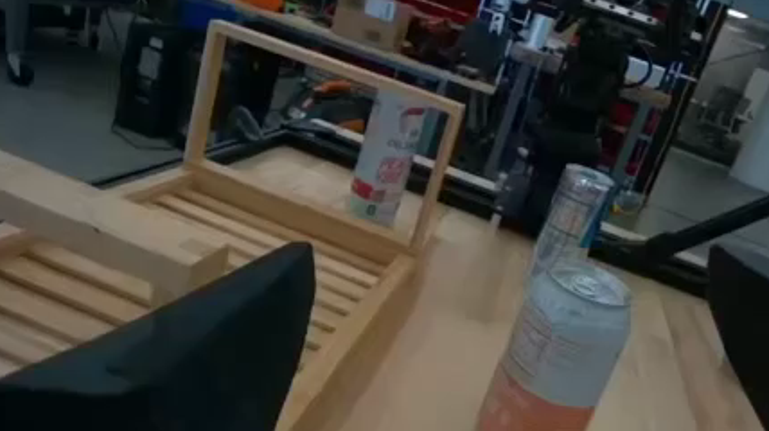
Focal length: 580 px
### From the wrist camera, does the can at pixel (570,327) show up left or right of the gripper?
Right

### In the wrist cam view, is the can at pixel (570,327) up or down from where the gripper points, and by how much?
Down: 134 mm

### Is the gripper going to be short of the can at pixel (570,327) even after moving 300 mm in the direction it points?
No

